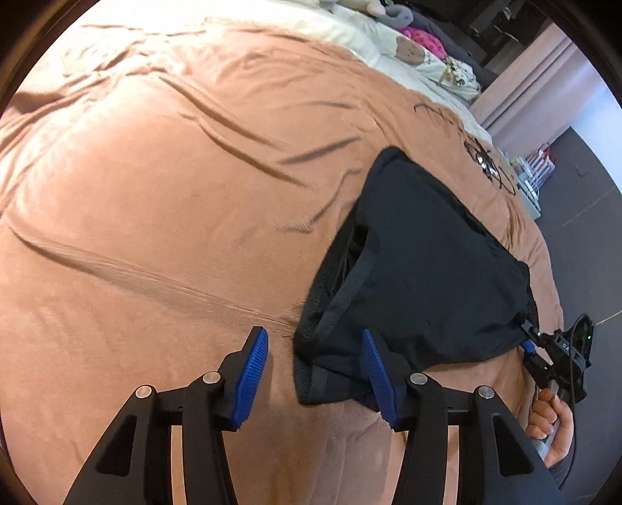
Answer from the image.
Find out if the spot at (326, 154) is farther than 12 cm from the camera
Yes.
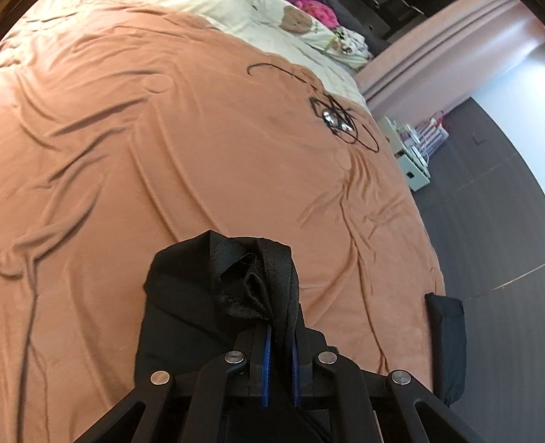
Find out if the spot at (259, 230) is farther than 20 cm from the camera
Yes.
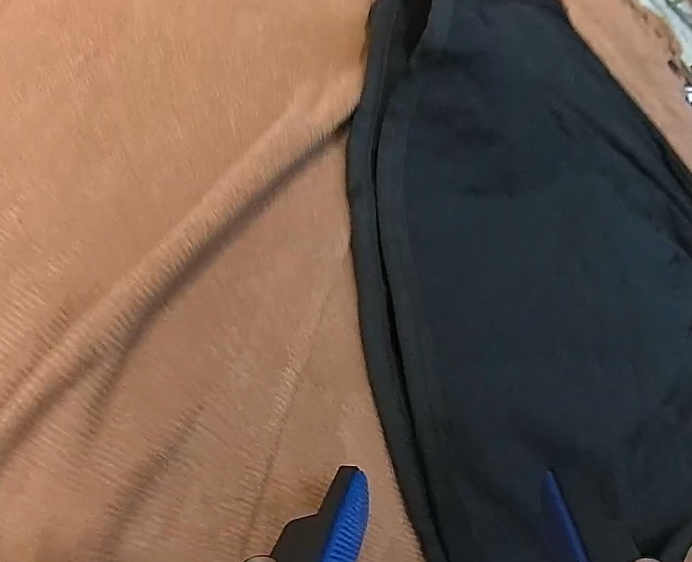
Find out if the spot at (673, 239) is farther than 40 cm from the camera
No.
